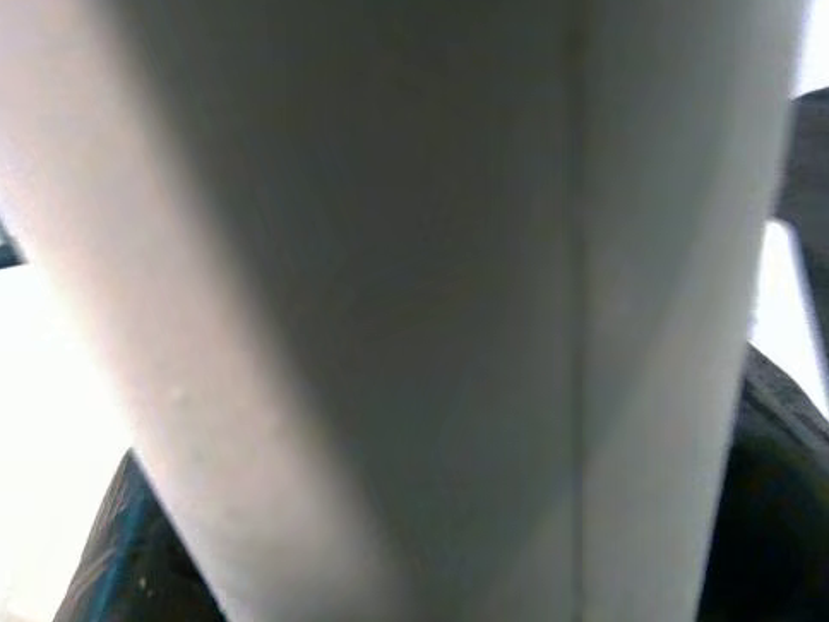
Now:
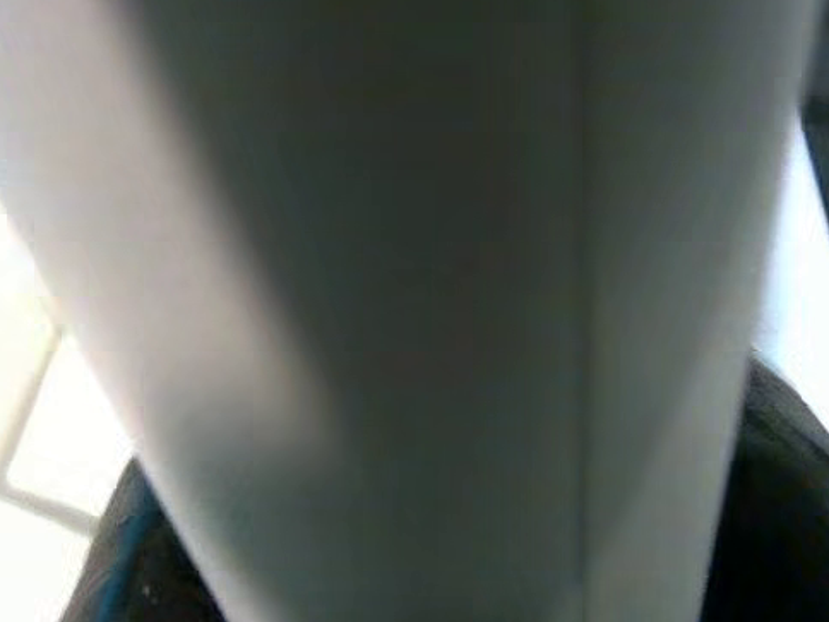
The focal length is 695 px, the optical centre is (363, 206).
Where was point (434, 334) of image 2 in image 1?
out of view
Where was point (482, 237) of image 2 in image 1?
out of view
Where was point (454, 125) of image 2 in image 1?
out of view
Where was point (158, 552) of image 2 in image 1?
on the gripper
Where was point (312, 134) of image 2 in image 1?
out of view
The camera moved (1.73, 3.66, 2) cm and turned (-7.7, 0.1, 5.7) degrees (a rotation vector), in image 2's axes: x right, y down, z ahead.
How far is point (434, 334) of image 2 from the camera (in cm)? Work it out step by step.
Match in image 1: out of view, so can't triangulate
Depth ≈ 4.8 cm
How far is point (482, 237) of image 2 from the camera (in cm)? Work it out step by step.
Match in image 1: out of view, so can't triangulate
Depth ≈ 4.5 cm
